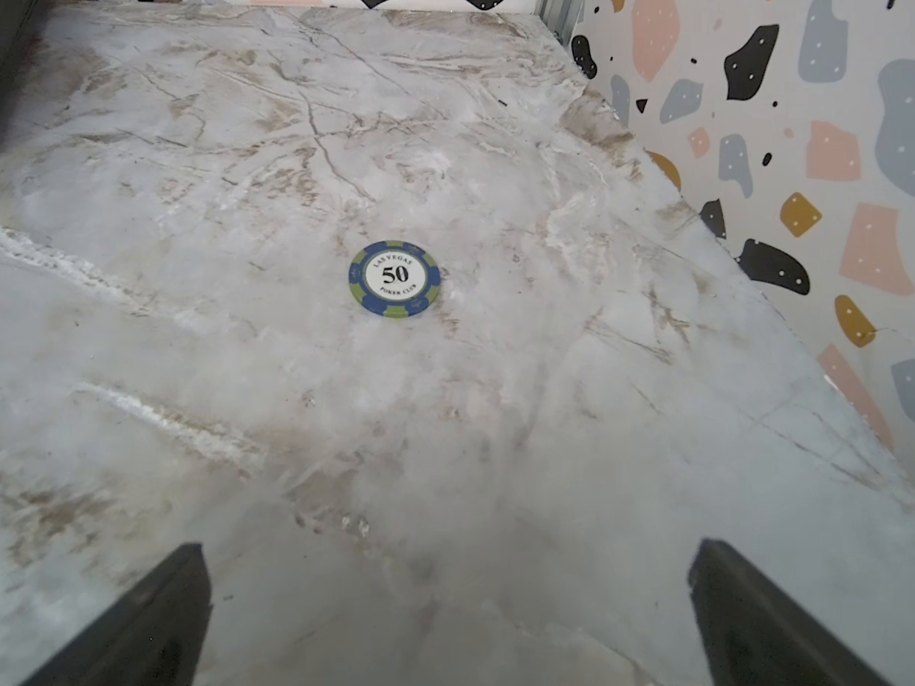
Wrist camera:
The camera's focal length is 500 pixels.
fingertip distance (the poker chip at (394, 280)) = 14 cm.
